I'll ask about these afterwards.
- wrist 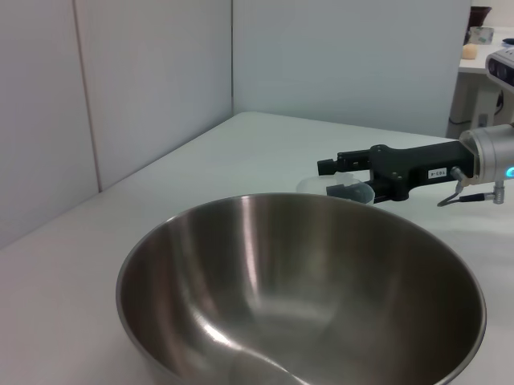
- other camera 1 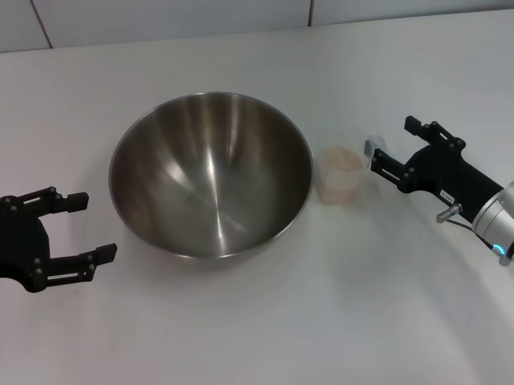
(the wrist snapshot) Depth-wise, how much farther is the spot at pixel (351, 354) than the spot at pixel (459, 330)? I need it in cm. 6.5 cm.
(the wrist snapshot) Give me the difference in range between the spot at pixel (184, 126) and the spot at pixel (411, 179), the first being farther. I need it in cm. 28.5 cm.
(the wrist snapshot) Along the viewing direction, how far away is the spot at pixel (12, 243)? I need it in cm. 50.1 cm.
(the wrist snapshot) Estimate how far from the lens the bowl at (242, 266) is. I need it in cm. 40.6 cm.
